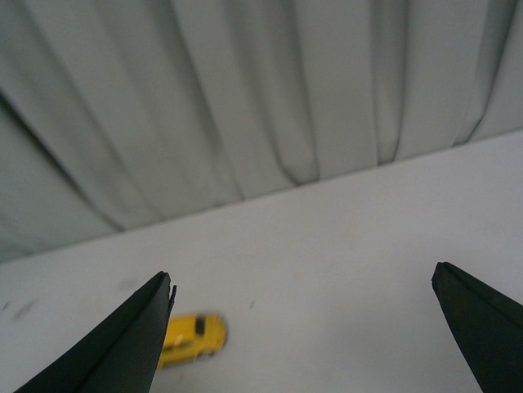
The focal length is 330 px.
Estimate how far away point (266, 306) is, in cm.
39.2
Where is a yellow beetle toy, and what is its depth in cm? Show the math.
Position in the image: (194, 337)
Edges: (183, 315), (195, 358)
Size in the image = √((195 − 183)² + (358 − 315)²) = 45 px
True size ≈ 4.8 cm
Depth = focal length × true size / size in the image = 330 × 4.8 / 45 = 35.2 cm
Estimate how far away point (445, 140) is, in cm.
50.2
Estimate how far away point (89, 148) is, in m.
0.436
